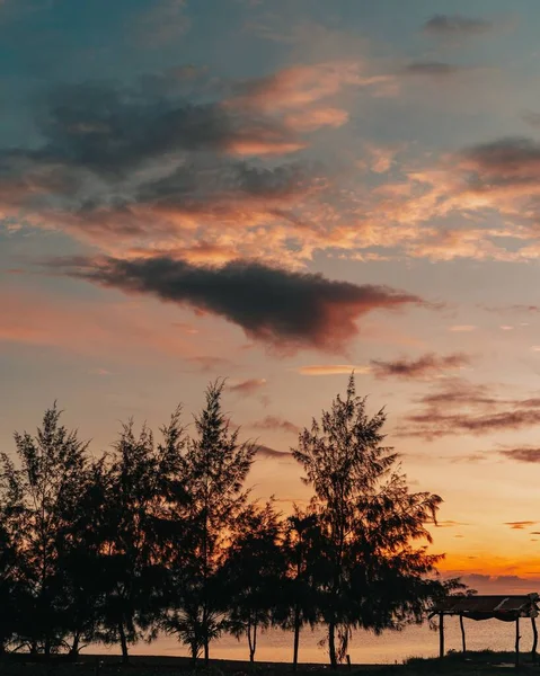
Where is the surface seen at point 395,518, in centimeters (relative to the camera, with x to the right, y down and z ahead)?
(708, 1024, 5200)

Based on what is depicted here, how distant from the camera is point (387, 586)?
5041cm

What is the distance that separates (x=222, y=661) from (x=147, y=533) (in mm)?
14915

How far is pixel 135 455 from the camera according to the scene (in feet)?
171

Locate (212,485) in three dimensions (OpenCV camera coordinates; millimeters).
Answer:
(-3144, 8044, 50250)

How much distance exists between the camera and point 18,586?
52.9 metres

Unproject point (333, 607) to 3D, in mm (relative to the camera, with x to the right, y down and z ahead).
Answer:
(3437, 14699, 50031)

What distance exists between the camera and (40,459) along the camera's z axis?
180ft

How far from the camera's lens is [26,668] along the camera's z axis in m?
43.9

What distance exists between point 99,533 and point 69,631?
6.41 metres

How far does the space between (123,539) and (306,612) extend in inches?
432

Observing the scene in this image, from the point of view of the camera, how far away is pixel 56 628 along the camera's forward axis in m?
51.4

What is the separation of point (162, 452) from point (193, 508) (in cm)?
386

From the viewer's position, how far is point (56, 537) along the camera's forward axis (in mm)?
51625

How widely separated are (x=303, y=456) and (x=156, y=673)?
1650 cm

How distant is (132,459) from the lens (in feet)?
171

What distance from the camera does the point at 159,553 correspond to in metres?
49.7

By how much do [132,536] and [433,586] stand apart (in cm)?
1721

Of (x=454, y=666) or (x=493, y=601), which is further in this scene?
(x=493, y=601)
